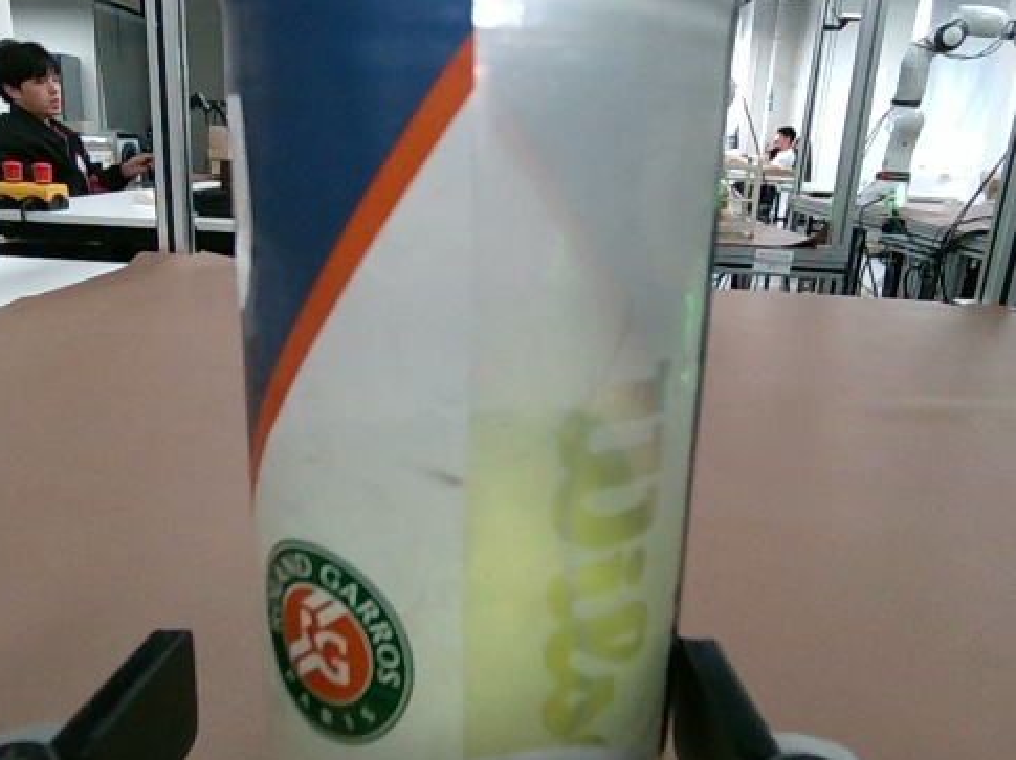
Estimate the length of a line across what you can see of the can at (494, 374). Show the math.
True size ≈ 6.1 cm
Edge pixels: (246, 374), (702, 374)
Apparent size = 702 − 246 = 456 px
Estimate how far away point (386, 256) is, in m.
0.089
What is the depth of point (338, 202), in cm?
8.9
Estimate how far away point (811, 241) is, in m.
1.827
